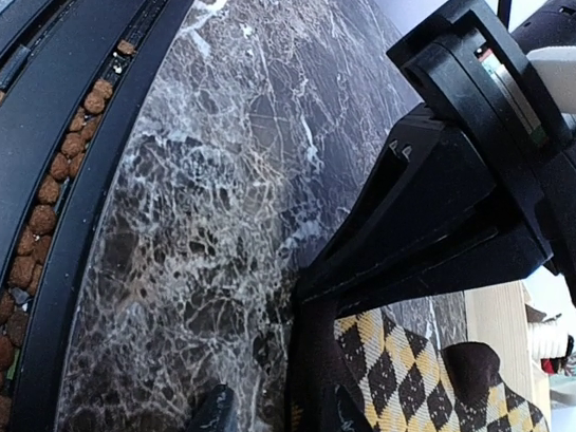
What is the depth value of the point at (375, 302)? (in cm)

That's 11.7 cm.

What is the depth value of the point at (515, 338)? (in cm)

That's 23.9 cm.

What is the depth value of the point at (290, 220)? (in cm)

That's 14.7 cm.

